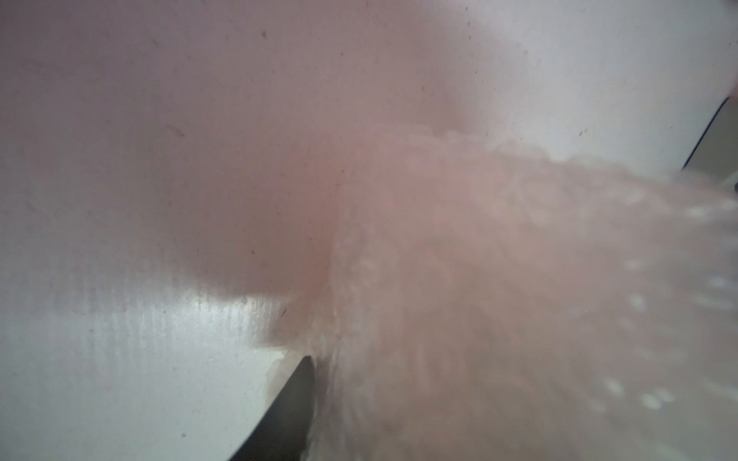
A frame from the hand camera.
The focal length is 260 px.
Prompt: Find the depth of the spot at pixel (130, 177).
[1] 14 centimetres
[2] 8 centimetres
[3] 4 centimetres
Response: 2

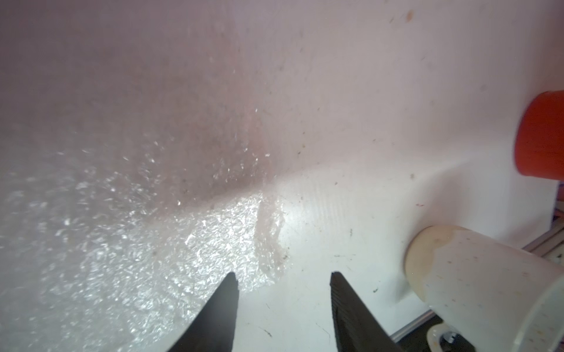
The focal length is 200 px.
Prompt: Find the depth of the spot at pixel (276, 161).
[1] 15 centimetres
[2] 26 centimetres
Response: 1

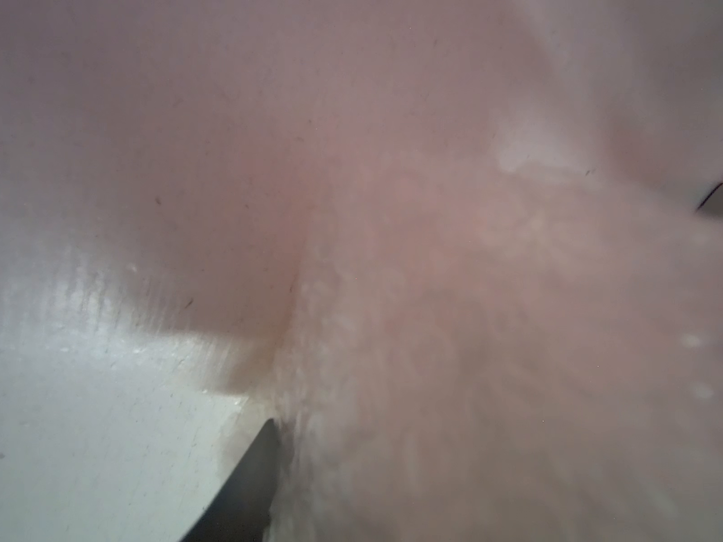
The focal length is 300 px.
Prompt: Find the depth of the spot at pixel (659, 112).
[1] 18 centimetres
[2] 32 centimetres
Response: 1

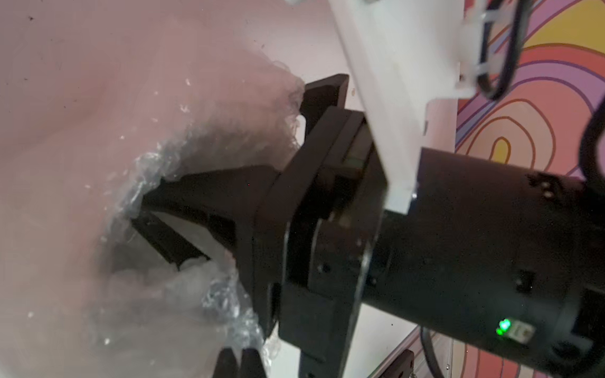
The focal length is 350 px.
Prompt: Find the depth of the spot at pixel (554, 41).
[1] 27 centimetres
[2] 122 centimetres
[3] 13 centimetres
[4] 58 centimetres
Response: 4

